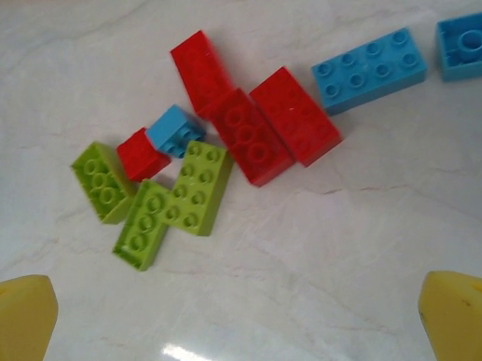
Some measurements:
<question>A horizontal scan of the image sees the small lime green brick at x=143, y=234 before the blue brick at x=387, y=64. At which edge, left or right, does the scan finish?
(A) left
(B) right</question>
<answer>B</answer>
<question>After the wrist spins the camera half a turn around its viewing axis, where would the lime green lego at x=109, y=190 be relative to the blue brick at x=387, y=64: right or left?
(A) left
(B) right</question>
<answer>B</answer>
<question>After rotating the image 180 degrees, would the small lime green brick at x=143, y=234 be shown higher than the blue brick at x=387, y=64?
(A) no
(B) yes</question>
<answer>B</answer>
